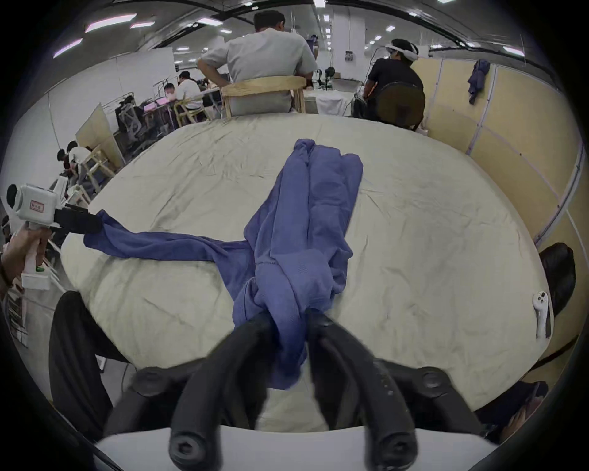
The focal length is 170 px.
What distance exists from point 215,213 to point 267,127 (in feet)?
1.79

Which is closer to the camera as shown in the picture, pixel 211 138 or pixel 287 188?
pixel 287 188

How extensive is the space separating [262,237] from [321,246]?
82 millimetres

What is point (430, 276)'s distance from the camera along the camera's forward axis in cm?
21.3

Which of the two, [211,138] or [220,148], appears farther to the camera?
[211,138]

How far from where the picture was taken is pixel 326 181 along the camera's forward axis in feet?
1.04

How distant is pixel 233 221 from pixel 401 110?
1.46 metres

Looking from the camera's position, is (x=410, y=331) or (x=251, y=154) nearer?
(x=410, y=331)

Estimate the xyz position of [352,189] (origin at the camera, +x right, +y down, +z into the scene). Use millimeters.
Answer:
(114, -93, 326)

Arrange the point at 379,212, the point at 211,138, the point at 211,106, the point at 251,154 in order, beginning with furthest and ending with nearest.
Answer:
1. the point at 211,106
2. the point at 211,138
3. the point at 251,154
4. the point at 379,212

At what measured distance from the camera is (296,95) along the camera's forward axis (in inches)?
36.08

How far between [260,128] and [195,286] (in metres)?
0.68

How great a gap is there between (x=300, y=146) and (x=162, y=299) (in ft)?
1.56

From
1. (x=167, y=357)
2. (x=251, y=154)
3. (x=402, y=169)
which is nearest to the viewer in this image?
(x=167, y=357)

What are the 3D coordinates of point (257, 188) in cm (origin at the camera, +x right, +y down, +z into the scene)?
(-7.9, -10.2, 35.6)

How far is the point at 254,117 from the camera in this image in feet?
2.64

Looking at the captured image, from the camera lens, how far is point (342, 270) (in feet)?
0.70

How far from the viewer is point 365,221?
287mm

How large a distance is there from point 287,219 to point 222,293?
13.9 centimetres

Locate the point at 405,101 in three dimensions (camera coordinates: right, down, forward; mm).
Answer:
(823, -998, 864)

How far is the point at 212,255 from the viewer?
0.24 metres

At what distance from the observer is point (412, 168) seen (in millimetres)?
418

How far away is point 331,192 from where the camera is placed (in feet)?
0.99
